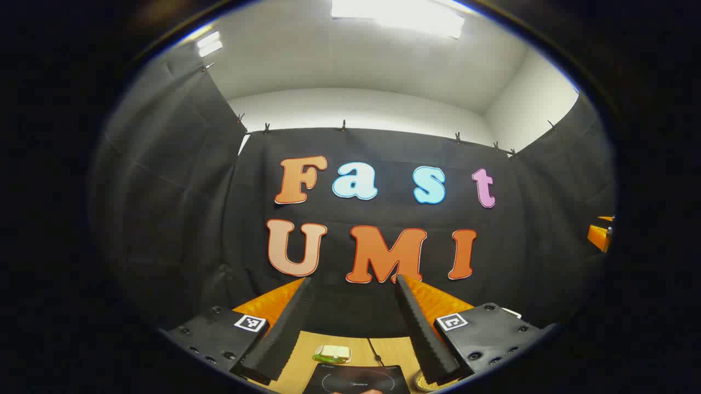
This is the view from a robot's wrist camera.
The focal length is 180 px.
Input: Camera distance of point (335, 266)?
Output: 70.0 cm
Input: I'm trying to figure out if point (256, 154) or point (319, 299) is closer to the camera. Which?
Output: point (319, 299)
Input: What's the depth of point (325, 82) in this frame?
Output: 162.4 cm
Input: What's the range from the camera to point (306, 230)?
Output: 75.4 cm
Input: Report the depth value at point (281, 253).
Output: 72.8 cm
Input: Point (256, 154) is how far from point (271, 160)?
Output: 13.7 cm
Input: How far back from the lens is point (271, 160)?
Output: 92.4 cm
